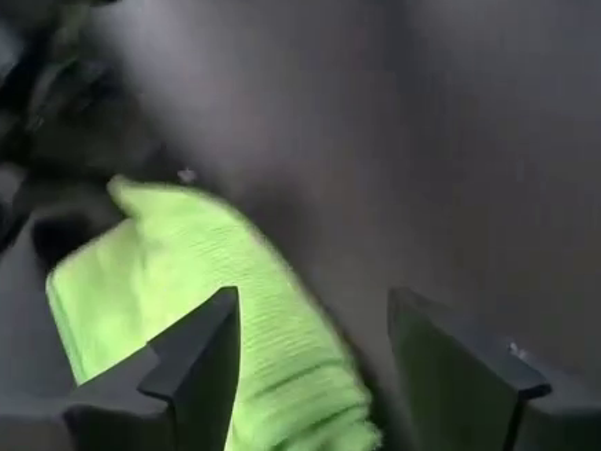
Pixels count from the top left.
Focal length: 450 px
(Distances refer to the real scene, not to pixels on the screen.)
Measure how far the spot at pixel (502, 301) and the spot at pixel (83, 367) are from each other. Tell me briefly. Approximately 181 mm.
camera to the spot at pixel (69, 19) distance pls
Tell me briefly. 175 mm from the camera.
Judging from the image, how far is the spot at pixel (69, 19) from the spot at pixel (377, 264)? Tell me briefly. About 160 mm, straight-line.
